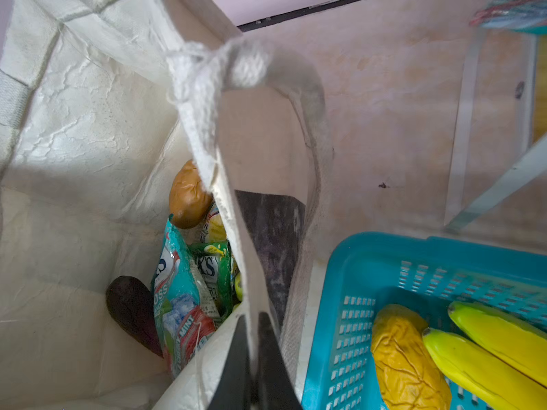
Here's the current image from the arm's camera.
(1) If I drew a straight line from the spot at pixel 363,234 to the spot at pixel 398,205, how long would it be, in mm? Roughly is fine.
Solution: 118 mm.
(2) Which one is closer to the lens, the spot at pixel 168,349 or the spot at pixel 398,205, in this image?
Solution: The spot at pixel 168,349.
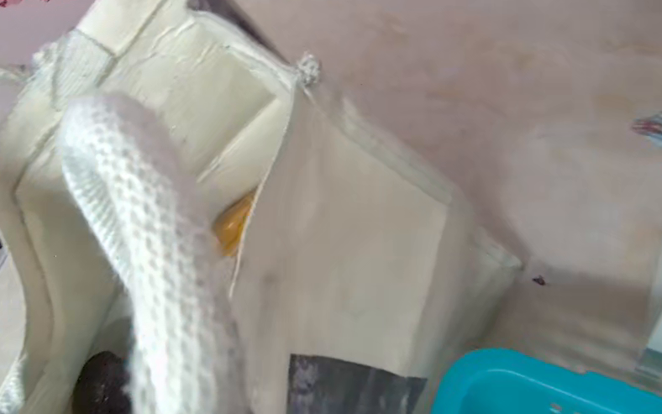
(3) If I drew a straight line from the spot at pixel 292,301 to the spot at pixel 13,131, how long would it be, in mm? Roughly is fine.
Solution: 151 mm.
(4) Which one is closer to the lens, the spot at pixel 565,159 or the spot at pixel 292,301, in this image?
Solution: The spot at pixel 292,301.
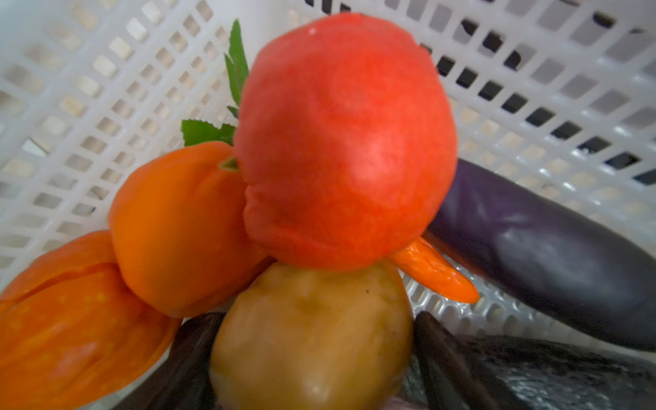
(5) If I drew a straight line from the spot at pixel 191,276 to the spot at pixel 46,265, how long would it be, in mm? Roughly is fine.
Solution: 66 mm.
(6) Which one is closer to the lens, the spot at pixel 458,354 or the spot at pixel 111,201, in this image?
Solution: The spot at pixel 458,354.
